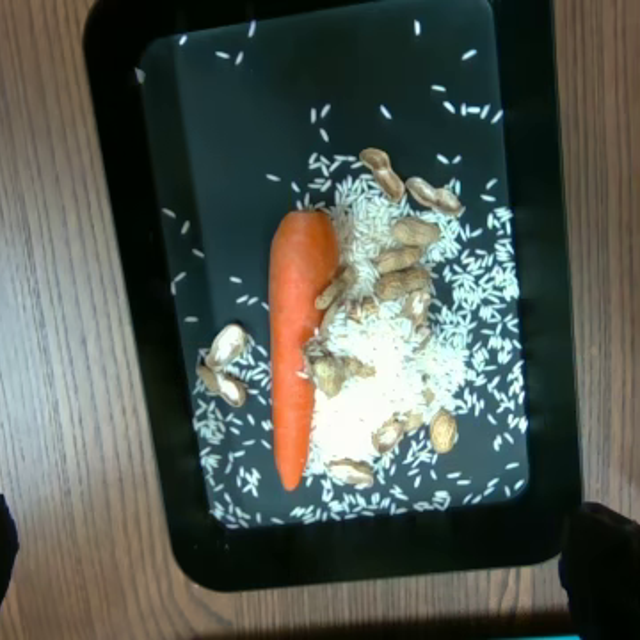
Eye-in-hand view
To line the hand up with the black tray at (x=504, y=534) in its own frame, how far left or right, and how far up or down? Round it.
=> It's 4 inches to the right and 6 inches down in the gripper's frame.
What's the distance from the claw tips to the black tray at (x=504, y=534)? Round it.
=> Close to 9 inches.
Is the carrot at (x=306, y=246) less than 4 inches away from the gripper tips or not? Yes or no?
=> no
